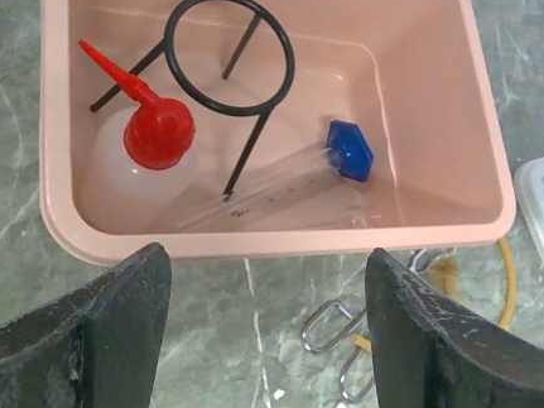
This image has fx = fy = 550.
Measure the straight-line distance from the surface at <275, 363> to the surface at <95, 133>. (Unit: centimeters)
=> 21.9 cm.
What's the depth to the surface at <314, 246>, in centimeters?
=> 29.1 cm.
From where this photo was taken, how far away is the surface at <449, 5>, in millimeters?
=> 391 mm.
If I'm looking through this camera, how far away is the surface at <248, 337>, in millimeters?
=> 414 mm.
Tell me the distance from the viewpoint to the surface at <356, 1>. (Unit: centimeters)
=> 42.5 cm.
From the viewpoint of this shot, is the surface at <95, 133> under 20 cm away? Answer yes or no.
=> No.
